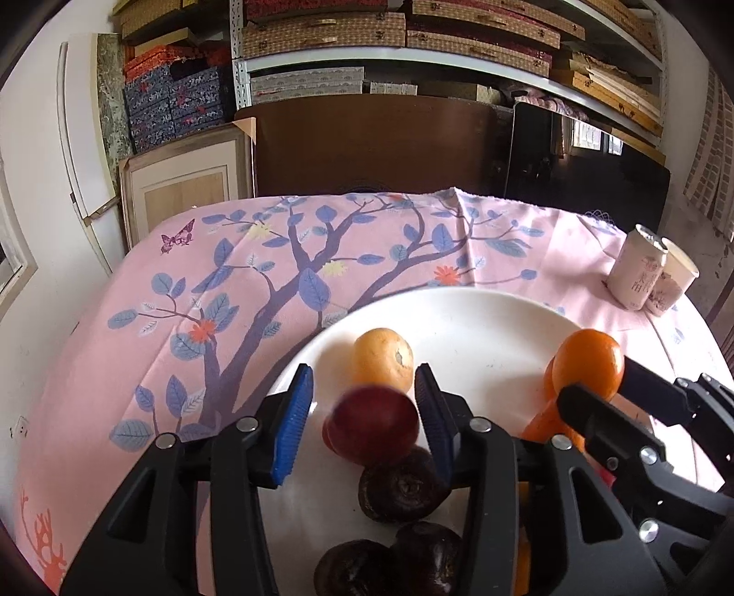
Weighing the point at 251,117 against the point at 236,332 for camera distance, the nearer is the point at 236,332.
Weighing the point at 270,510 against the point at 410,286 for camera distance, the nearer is the point at 270,510.
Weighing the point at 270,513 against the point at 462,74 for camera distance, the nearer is the point at 270,513.
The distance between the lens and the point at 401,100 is 73.6 centimetres.
